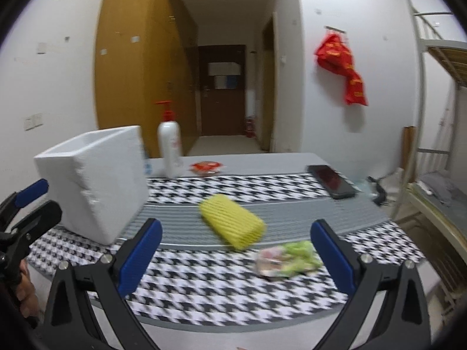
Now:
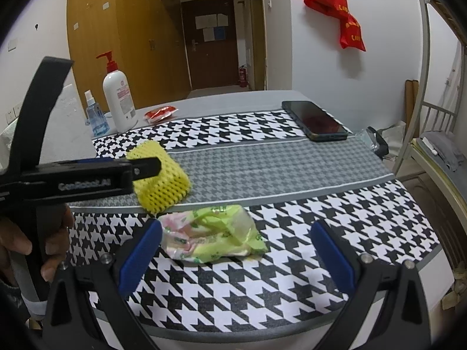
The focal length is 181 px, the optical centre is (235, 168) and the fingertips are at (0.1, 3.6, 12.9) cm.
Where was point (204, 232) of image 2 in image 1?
[289, 258]
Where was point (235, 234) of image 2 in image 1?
[308, 257]
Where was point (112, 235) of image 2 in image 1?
[203, 267]
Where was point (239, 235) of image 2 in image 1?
[310, 257]
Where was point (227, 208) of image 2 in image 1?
[301, 243]
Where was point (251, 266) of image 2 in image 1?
[313, 276]
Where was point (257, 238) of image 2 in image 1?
[316, 259]
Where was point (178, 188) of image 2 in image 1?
[258, 232]
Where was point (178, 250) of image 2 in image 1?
[272, 270]
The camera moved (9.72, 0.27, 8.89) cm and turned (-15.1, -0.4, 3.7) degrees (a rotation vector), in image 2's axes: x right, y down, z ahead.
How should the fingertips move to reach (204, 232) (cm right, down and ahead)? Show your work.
Match in image 1: (289, 258)
Lens distortion: too large to triangulate
Depth ≈ 12.8 cm
Right of the camera ≈ -2.4 cm
Down from the camera ≈ 4.8 cm
From the fingertips = (right, down, depth) - fingertips = (-2.4, 4.8, 12.8) - (0.1, 3.6, 12.9) = (-2.5, 1.2, -0.1) cm
If I closed now, would that point be between the fingertips? maybe
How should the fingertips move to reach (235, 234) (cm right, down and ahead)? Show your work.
Match in image 1: (308, 257)
Lens distortion: too large to triangulate
Depth ≈ 12.1 cm
Right of the camera ≈ 0.0 cm
Down from the camera ≈ 4.6 cm
From the fingertips = (right, down, depth) - fingertips = (0.0, 4.6, 12.1) - (0.1, 3.6, 12.9) = (-0.1, 1.0, -0.8) cm
If I closed now, would that point be between the fingertips? yes
